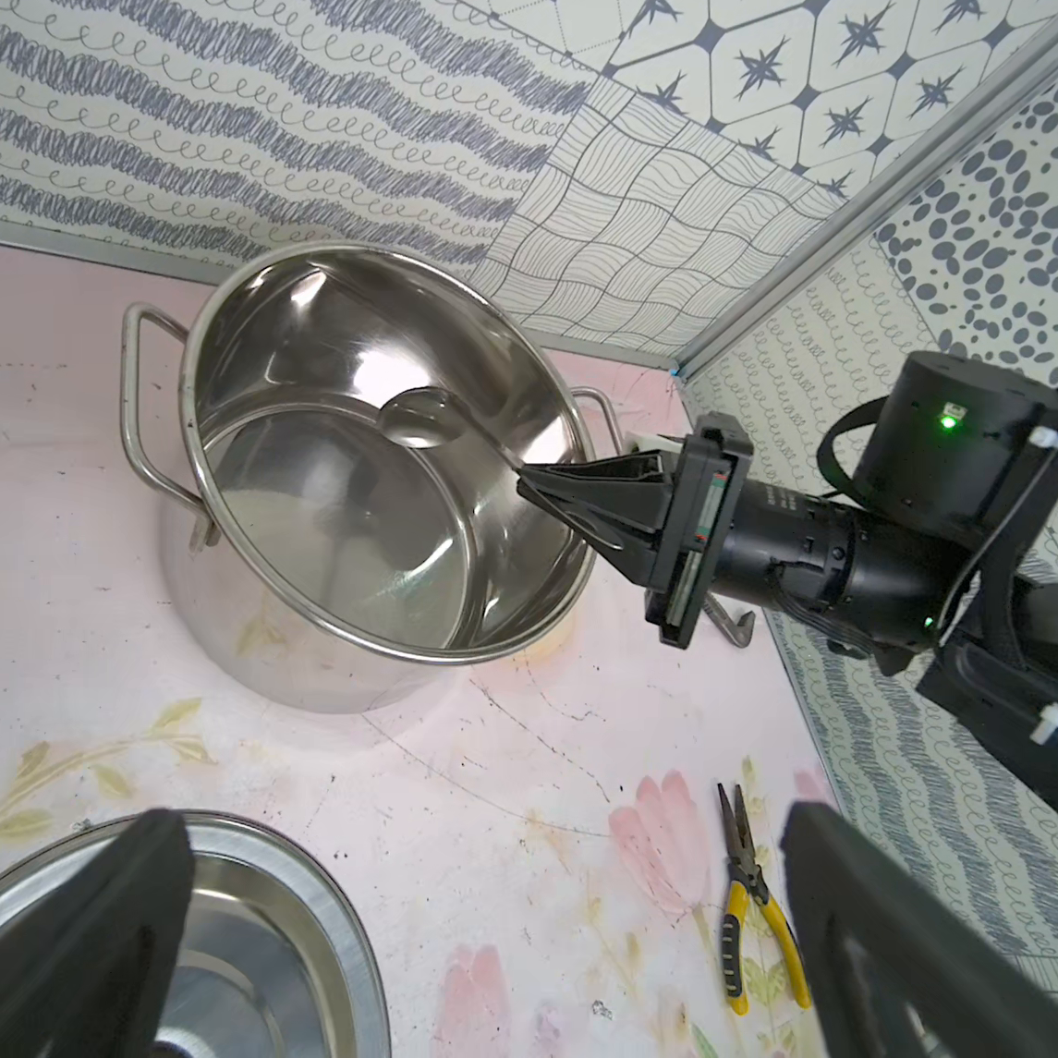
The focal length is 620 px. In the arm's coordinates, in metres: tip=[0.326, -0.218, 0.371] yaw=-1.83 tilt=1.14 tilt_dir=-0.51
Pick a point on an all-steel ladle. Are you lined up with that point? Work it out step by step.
All-steel ladle: at (419, 418)
Where the gripper would land if lowered straight down: (190, 925)
Error right in the image ~ 0.086 m
Error up in the image ~ 0.333 m
Image right, in the arm's axes = (cos(yaw), sin(yaw)) = (cos(-1.83), sin(-1.83)) = (-0.256, -0.967)
Image up, in the arm's axes = (-sin(yaw), cos(yaw)) = (0.967, -0.256)
Move = error right * image right + error up * image up = 0.086 * (-0.256, -0.967) + 0.333 * (0.967, -0.256) = (0.300, -0.168) m
New position = tip + move = (0.326, -0.218) + (0.300, -0.168) = (0.626, -0.386) m
Length of the move = sqrt(0.300**2 + (-0.168)**2) = 0.344 m
Lined up (within 0.02 m)? 0.344 >= 0.02, so no
